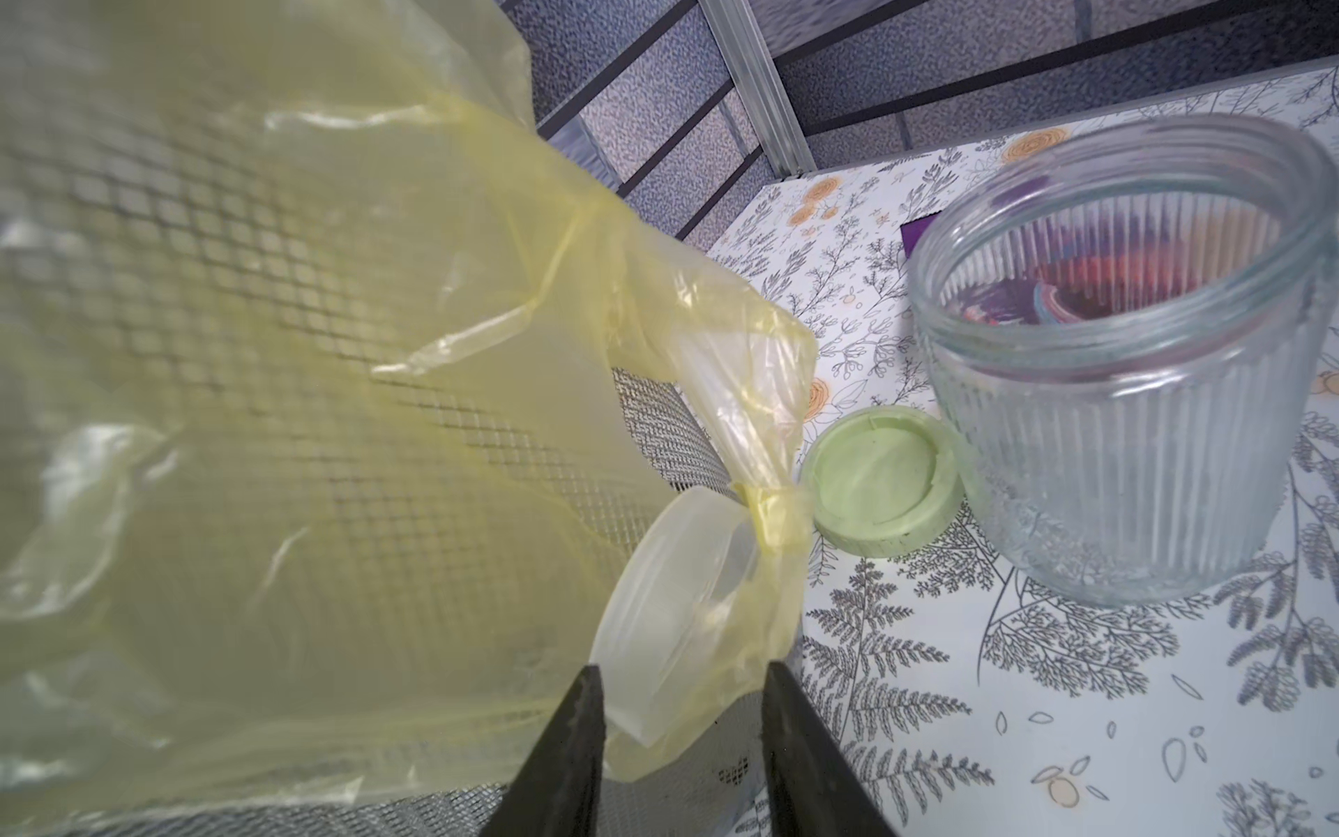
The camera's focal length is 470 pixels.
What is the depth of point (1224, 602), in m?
0.157
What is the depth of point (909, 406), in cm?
27.6
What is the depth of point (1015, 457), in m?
0.133
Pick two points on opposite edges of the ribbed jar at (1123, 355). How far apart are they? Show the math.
True size ≈ 14.3 cm
Edge pixels: (1123, 125), (1123, 604)
Size in the image = 604 - 125 = 479 px
